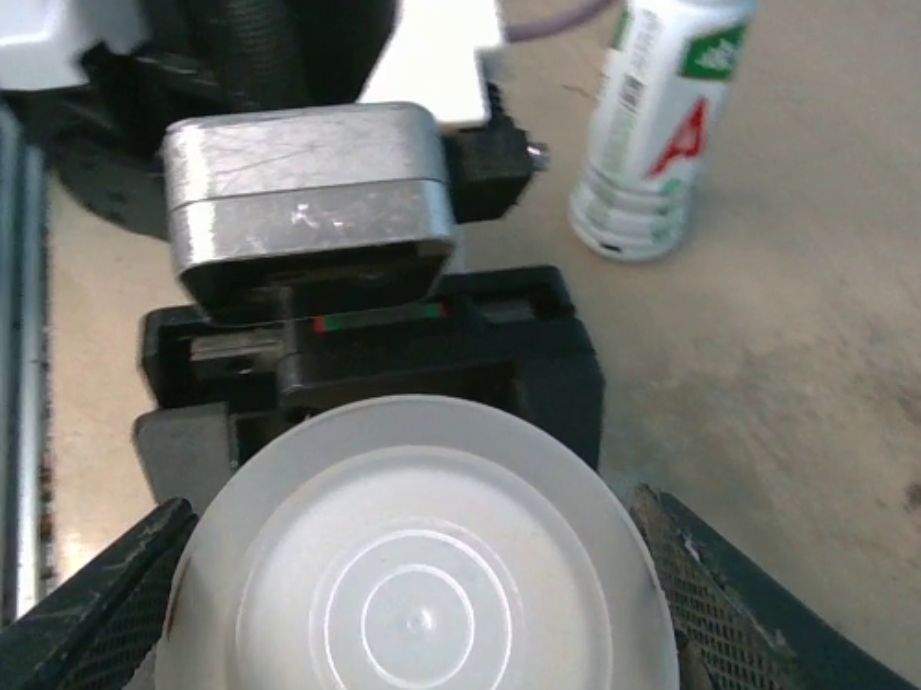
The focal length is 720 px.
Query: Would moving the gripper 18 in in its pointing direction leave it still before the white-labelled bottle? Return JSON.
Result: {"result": false}
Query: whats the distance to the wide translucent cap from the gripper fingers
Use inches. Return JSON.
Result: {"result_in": 0.6}
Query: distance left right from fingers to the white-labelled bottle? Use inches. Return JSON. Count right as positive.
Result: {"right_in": 4.4}
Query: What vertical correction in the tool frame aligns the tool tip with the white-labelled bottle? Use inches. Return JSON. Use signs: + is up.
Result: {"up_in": 0.4}
